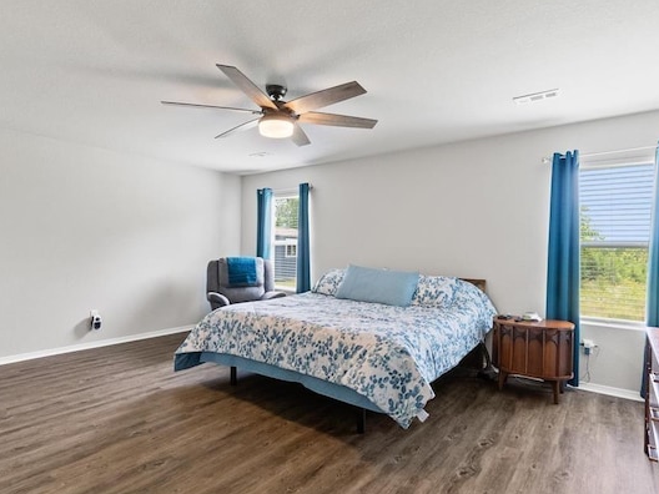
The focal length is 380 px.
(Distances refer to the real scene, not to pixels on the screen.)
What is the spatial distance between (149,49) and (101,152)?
2940 mm

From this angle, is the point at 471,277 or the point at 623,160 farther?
the point at 471,277

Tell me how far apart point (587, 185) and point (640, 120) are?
0.65 m

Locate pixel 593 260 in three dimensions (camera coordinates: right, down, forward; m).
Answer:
(2.49, 0.13, 3.68)

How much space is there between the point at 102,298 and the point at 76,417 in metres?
2.33

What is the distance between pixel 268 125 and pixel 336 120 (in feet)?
1.69

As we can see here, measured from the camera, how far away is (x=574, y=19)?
208 centimetres

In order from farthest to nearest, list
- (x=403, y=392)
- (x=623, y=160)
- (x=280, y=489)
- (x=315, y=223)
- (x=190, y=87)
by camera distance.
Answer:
(x=315, y=223), (x=623, y=160), (x=190, y=87), (x=403, y=392), (x=280, y=489)

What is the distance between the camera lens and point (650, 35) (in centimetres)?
223

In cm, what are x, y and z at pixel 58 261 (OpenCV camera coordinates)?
(-320, 17, 434)

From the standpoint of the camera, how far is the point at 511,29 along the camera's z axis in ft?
7.10

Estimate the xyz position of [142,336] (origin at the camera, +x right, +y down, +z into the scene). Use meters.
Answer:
(-2.60, 1.24, 5.16)

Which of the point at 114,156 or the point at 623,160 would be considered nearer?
the point at 623,160

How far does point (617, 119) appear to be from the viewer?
356cm

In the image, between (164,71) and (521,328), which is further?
(521,328)

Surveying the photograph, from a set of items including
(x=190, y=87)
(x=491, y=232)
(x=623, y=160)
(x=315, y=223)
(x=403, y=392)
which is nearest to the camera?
(x=403, y=392)

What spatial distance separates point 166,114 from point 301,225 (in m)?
2.51

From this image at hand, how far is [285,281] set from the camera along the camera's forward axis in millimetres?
6120

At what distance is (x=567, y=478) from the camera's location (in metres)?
2.16

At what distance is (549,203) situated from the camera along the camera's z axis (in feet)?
12.5

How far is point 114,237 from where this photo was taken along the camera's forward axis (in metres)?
4.85

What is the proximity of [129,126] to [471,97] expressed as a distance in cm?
330

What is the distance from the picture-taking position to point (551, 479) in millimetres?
2150
